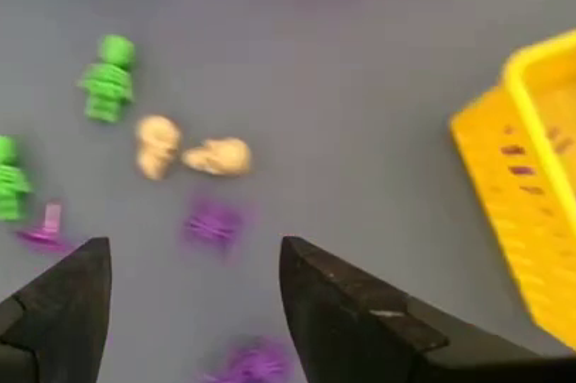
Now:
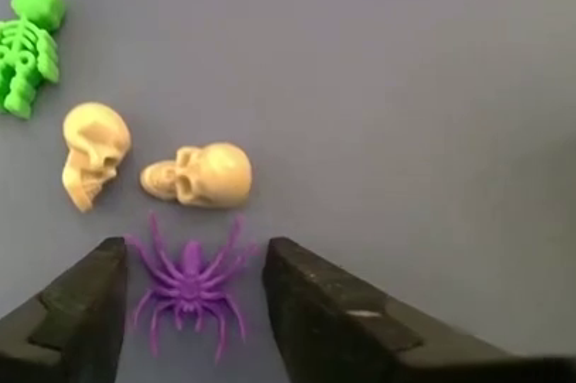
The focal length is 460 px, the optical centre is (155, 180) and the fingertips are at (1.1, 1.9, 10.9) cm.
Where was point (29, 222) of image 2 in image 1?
[120, 186]
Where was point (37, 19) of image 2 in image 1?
[120, 64]
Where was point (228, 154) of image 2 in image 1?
[236, 147]
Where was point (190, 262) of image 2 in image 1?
[212, 208]
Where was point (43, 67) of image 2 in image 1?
[126, 94]
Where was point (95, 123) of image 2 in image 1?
[160, 129]
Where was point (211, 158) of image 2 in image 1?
[226, 149]
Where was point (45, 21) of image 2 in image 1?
[126, 65]
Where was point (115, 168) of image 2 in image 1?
[171, 154]
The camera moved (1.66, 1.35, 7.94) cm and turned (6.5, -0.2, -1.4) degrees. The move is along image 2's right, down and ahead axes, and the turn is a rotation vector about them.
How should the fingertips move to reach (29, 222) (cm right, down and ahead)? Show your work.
In image 1: (120, 186)
Lens distortion: small
With the camera's turn undone = (120, 186) rotated by (-6.5, 0.2, 1.4) degrees = (121, 238)
Disparity in x = 121 - 29 = 92 px
Pixels from centre = 121 - 155 = -34 px
Depth = (focal length * move right - pixels from centre * move ahead) / disparity = (460 * 1.66 - (-34) * 7.94) / 92 = (763.6 - (-269.96)) / 92 = 1033.56 / 92 = 11.2 cm
Right of the camera = (x - centre x) * depth / focal length = (29 - 155) * 11.2 / 460 = -3.1 cm
Down from the camera = (y - centre y) * depth / focal length = (222 - 180) * 11.2 / 460 = 1.0 cm
From the fingertips = (right, down, depth) - fingertips = (-3.1, 1.0, 11.2) - (1.1, 1.9, 10.9) = (-4.2, -0.9, 0.3) cm
Between the fingers? maybe
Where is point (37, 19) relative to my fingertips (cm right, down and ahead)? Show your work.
In image 1: (120, 64)
Lens distortion: small
With the camera's turn undone = (120, 64) rotated by (-6.5, 0.2, 1.4) degrees = (125, 117)
Disparity in y = 117 - 19 = 98 px
Pixels from centre = 117 - 180 = -63 px
Depth = (focal length * move down - pixels from centre * move ahead) / disparity = (460 * 1.35 - (-63) * 7.94) / 98 = (621 - (-500.22)) / 98 = 1121.22 / 98 = 11.4 cm
Right of the camera = (x - centre x) * depth / focal length = (37 - 155) * 11.4 / 460 = -2.9 cm
Down from the camera = (y - centre y) * depth / focal length = (19 - 180) * 11.4 / 460 = -4.0 cm
From the fingertips = (right, down, depth) - fingertips = (-2.9, -4.0, 11.4) - (1.1, 1.9, 10.9) = (-4.0, -5.9, 0.5) cm
Between the fingers? no
